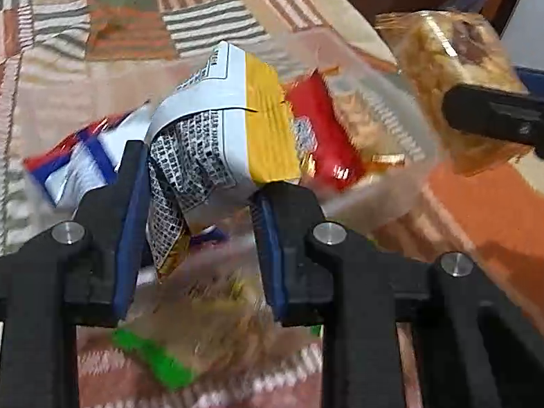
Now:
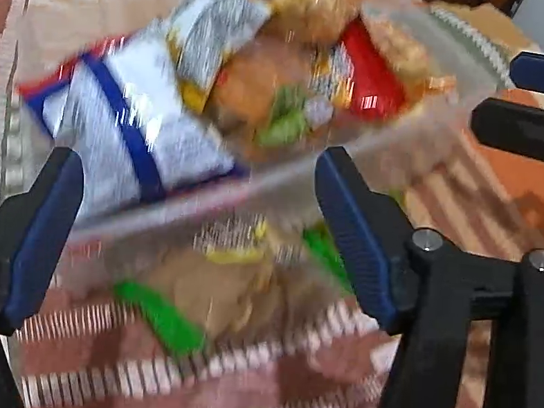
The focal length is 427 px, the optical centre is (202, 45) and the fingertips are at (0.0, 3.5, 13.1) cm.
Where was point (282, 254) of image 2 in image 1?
[258, 303]
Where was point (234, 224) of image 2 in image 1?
[216, 279]
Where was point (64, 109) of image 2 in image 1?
[66, 181]
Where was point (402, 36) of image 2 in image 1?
[360, 111]
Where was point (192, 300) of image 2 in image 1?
[181, 345]
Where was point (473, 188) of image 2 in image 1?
[436, 238]
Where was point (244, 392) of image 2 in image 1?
out of view
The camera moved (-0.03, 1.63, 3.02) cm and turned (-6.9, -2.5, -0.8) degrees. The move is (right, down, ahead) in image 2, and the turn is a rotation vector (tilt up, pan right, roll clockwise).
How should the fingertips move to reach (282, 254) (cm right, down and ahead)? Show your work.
Match in image 1: (258, 303)
Lens distortion: too large to triangulate
Depth ≈ 16.1 cm
Right of the camera ≈ 3.3 cm
Down from the camera ≈ 8.7 cm
From the fingertips = (right, down, depth) - fingertips = (3.3, 8.7, 16.1) - (0.0, 3.5, 13.1) = (3.3, 5.2, 3.0) cm
Between the fingers? no
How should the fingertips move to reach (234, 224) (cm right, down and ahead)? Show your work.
Match in image 1: (216, 279)
Lens distortion: too large to triangulate
Depth ≈ 17.6 cm
Right of the camera ≈ 1.4 cm
Down from the camera ≈ 7.9 cm
From the fingertips = (right, down, depth) - fingertips = (1.4, 7.9, 17.6) - (0.0, 3.5, 13.1) = (1.4, 4.4, 4.5) cm
Between the fingers? no
